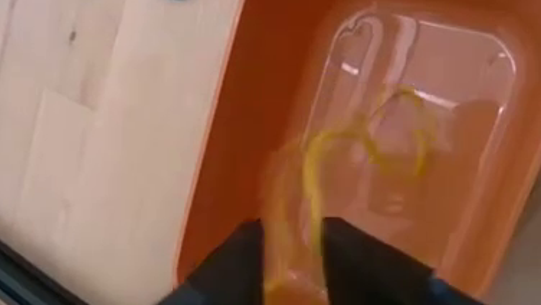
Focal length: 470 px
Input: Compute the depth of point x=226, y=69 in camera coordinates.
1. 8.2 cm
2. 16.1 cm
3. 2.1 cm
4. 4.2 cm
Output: 2
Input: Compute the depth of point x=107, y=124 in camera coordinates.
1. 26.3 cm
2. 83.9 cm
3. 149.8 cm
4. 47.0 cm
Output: 1
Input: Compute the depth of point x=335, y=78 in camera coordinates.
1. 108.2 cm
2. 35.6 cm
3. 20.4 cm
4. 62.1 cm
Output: 3
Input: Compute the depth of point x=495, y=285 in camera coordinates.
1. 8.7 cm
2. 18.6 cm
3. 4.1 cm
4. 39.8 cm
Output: 2
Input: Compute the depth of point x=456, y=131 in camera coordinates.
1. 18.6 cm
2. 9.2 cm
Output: 1
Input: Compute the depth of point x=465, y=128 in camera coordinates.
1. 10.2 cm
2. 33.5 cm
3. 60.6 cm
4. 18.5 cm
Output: 4
